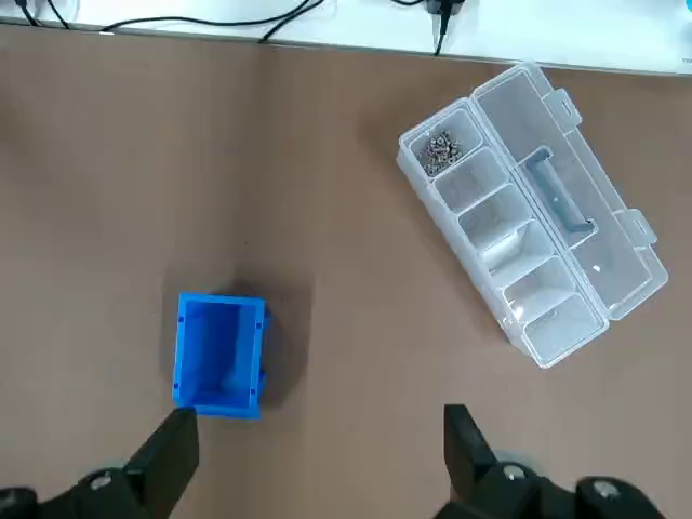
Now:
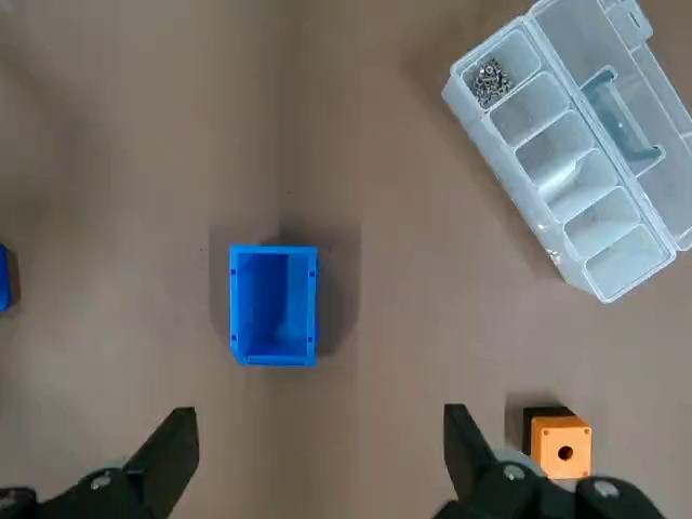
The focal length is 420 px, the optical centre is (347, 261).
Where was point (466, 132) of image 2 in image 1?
[418, 196]
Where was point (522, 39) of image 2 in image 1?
[466, 117]
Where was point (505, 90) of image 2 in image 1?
[454, 160]
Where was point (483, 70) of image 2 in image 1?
[435, 141]
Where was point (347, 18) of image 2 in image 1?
[311, 87]
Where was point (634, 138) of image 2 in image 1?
[570, 212]
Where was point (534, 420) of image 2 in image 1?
hidden
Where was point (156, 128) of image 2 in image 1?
[121, 175]
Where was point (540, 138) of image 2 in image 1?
[486, 207]
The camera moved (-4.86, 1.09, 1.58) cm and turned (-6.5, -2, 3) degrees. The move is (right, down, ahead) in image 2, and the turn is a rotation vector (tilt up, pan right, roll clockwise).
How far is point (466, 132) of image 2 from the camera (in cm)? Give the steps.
Same point in image 1: (418, 196)
Lens distortion: small
With the camera's turn undone = (418, 196) rotated by (6.5, 2, -3) degrees = (430, 141)
Shift in x = 430 - 466 = -36 px
Pixels from centre = 430 - 347 = 83 px
Depth = (focal length × move right - pixels from centre × move ahead) / shift = (420 × (-4.86) - 83 × 1.58) / (-36) = (-2041.2 - 131.14) / (-36) = -2172.34 / (-36) = 60.3 cm
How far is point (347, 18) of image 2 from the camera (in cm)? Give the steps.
Same point in image 1: (311, 87)
Lens distortion: small
With the camera's turn undone = (311, 87) rotated by (6.5, 2, -3) degrees = (313, 31)
Shift in x = 313 - 347 = -34 px
Pixels from centre = 313 - 347 = -34 px
Depth = (focal length × move right - pixels from centre × move ahead) / shift = (420 × (-4.86) - (-34) × 1.58) / (-34) = (-2041.2 - (-53.72)) / (-34) = -1987.48 / (-34) = 58.5 cm
